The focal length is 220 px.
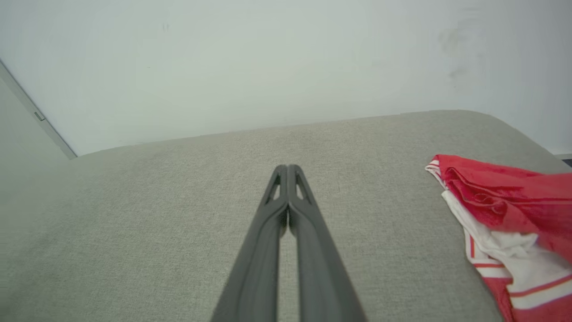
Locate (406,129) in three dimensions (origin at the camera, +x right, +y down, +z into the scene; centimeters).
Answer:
(22.2, -5.1, 39.3)

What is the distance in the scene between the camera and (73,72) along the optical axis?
2.238ft

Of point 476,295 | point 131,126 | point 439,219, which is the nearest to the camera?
point 476,295

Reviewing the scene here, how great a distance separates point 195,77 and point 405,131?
579mm

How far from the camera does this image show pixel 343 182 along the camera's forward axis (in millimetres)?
300

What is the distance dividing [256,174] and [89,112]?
812mm

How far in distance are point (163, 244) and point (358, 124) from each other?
1.294ft

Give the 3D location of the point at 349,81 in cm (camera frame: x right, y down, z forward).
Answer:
(17.8, -21.1, 59.9)

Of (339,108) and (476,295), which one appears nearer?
(476,295)

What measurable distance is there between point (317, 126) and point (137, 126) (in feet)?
2.219

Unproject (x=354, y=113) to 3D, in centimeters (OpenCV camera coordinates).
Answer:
(20.7, -13.3, 64.8)

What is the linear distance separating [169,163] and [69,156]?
0.817m

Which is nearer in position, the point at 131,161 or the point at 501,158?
the point at 501,158

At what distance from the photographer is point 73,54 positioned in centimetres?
64.6

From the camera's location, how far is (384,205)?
0.258 m

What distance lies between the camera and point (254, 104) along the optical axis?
0.669 m

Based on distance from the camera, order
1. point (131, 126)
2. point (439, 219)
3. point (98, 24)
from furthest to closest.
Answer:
point (131, 126), point (98, 24), point (439, 219)

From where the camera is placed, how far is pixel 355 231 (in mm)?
237

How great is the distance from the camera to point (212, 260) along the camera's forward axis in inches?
9.43

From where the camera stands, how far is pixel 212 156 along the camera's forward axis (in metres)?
0.428

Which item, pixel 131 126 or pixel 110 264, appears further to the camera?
pixel 131 126

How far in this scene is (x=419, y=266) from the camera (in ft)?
0.654
